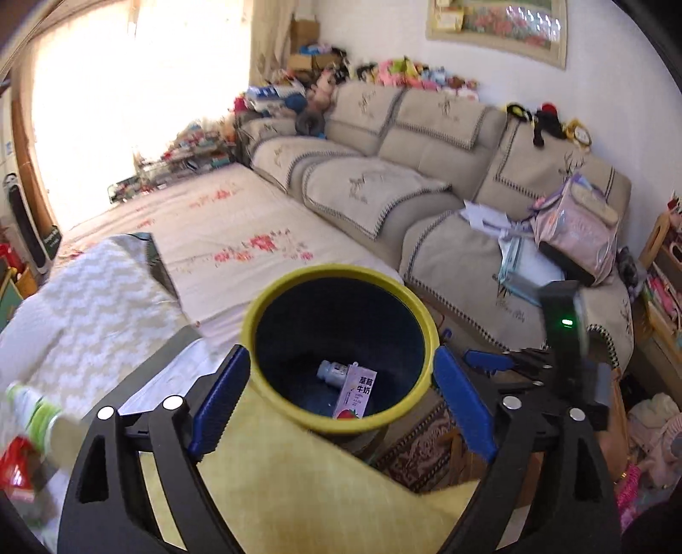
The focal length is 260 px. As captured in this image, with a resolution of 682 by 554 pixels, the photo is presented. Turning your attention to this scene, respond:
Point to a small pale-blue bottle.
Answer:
(330, 371)

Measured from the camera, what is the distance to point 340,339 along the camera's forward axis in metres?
0.43

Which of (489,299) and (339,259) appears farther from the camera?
(339,259)

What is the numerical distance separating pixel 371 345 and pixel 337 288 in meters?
0.11

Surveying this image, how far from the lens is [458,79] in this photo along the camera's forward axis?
119.5cm

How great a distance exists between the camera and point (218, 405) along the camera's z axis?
0.250 feet

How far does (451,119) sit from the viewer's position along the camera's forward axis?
1201 millimetres

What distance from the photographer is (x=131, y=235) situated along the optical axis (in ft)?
1.11

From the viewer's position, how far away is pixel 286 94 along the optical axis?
5.935 feet

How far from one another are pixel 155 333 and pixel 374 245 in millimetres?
1030

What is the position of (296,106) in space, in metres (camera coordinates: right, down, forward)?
(-0.358, -1.479, 1.851)

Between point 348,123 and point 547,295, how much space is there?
2019 mm

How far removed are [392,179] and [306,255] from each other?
541 millimetres

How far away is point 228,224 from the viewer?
135.1 cm

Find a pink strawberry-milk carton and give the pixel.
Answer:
(356, 392)

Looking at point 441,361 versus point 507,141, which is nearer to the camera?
point 441,361

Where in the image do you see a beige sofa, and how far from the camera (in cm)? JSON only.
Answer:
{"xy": [426, 141], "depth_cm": 134.4}

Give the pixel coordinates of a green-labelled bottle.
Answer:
[39,409]

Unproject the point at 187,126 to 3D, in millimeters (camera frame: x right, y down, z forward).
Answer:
(-1494, -1522, 1936)

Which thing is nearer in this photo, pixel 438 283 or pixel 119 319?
pixel 119 319

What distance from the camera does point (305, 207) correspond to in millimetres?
1525

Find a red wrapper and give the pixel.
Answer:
[17, 465]
